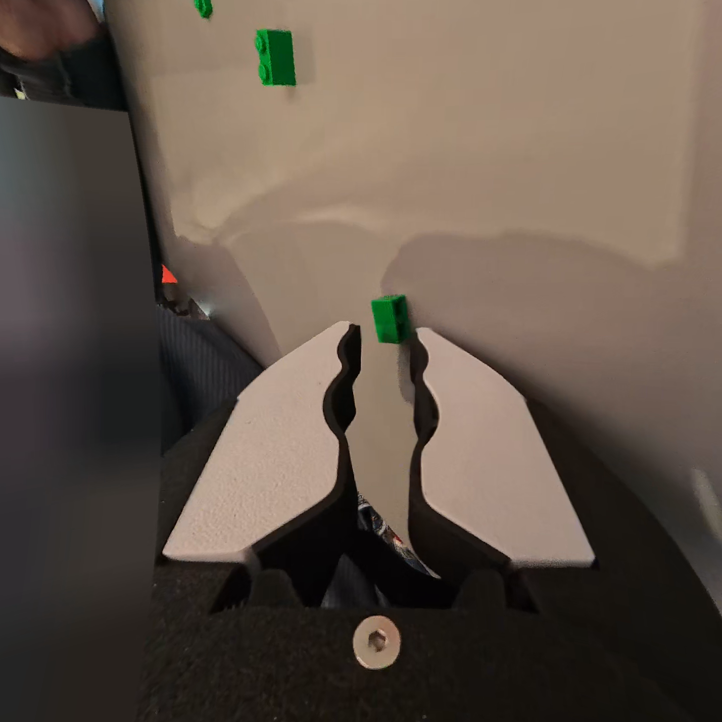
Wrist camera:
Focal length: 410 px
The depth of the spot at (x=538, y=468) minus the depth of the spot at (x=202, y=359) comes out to -20.6 centimeters.
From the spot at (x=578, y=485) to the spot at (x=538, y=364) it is 4.4 centimeters.
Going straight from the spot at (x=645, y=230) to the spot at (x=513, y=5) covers 5.5 centimeters.
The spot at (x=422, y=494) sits 7.2 centimeters from the camera.
